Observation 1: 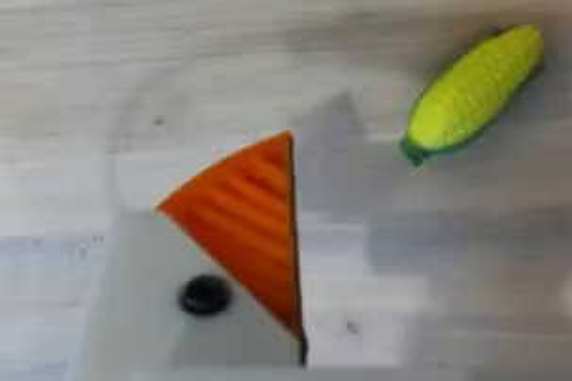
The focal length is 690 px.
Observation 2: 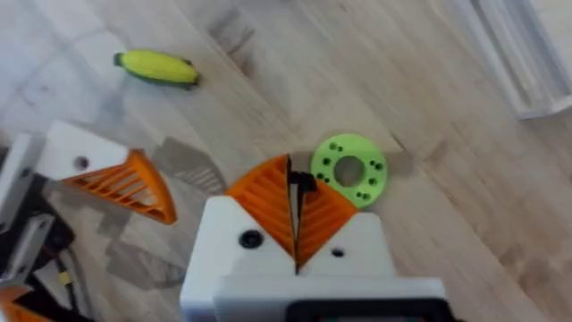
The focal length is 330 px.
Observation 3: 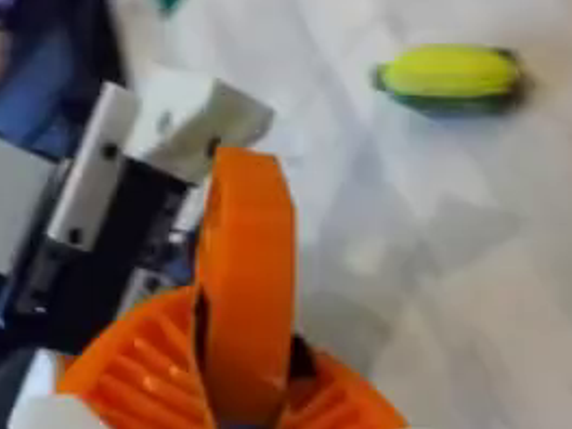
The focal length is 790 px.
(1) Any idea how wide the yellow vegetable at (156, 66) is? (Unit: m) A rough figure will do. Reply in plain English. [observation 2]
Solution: About 0.04 meters, judging by the image.
